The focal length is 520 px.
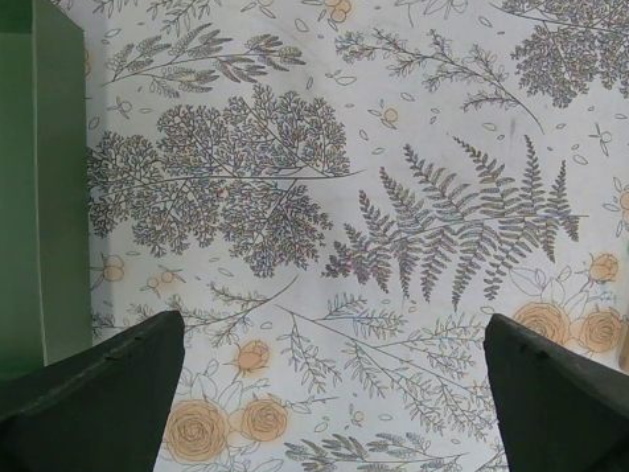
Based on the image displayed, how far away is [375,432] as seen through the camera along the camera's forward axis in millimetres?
306

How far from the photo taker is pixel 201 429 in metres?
0.302

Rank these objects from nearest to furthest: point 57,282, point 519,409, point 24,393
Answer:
point 24,393 < point 519,409 < point 57,282

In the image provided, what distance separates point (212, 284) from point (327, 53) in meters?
0.146

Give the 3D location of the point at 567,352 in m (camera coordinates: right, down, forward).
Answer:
(0.054, 0.025, 0.105)

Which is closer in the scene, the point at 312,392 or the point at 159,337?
the point at 159,337

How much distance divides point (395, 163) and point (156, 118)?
13.6 cm

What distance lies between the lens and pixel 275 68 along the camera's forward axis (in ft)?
0.958

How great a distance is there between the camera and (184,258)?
29.6 cm

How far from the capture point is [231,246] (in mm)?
297

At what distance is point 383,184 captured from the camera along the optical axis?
11.73 inches

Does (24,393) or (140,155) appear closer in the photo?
(24,393)

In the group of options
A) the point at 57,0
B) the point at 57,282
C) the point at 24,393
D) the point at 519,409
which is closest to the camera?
the point at 24,393

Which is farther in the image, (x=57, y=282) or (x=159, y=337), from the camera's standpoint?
(x=57, y=282)

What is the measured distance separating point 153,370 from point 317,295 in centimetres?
17.8

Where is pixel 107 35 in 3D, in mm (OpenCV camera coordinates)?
(-112, -109, 288)

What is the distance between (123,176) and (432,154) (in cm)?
17.5

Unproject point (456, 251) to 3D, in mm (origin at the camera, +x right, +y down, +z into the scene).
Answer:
(84, 9, 302)

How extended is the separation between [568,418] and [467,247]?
21.9 cm

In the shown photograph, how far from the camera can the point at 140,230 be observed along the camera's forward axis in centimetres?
29.4

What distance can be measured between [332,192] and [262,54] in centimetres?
8.5

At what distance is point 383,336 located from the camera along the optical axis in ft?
0.995

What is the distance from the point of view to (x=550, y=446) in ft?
0.319
